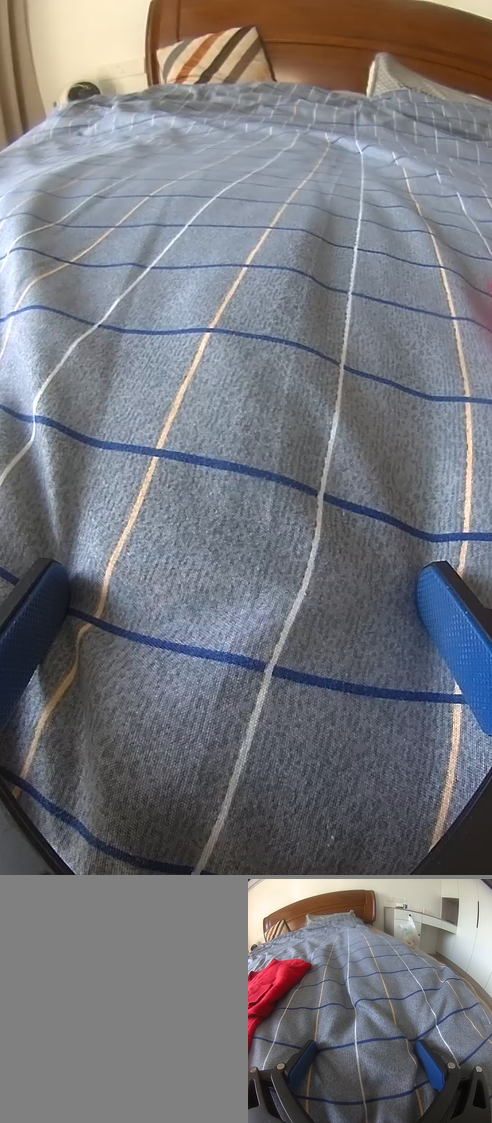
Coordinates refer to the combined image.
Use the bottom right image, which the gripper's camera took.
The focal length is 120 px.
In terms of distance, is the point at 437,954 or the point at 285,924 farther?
the point at 437,954

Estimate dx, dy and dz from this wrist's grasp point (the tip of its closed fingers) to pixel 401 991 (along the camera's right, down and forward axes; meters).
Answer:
(0.043, -0.056, 0.011)

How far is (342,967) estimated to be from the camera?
0.643 feet

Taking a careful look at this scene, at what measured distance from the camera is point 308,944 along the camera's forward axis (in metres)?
0.376

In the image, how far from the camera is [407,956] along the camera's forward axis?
20.2 cm

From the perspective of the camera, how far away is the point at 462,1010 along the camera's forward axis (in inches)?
3.99

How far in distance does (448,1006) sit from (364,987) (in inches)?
4.20

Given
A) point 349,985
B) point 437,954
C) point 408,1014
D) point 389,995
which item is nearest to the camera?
point 408,1014

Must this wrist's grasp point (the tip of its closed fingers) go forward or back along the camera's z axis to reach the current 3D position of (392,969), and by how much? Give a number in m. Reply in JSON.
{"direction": "forward", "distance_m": 0.046}

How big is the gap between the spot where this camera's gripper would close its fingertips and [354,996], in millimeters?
53

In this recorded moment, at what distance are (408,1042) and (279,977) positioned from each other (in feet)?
0.684

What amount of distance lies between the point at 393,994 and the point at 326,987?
8.9cm

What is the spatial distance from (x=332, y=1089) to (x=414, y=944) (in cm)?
165.4

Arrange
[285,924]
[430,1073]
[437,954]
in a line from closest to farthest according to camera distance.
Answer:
[430,1073], [285,924], [437,954]

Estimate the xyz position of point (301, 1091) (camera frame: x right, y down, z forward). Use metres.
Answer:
(-0.052, 0.068, 0.056)

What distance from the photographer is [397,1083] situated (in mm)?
63

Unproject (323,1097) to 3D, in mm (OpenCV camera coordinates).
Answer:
(-33, 67, 55)

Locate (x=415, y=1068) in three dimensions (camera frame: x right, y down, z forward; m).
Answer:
(0.033, 0.047, 0.068)

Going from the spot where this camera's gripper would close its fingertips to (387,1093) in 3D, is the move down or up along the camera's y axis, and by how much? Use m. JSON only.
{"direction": "down", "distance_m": 0.018}

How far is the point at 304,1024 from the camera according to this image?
0.099 metres

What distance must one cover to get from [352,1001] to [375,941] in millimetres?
186

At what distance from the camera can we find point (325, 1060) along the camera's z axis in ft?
0.257

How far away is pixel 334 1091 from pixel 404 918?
1.615 m

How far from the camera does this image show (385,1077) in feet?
0.223

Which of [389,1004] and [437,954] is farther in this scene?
[437,954]

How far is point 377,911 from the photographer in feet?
4.556

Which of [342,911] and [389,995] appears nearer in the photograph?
[389,995]
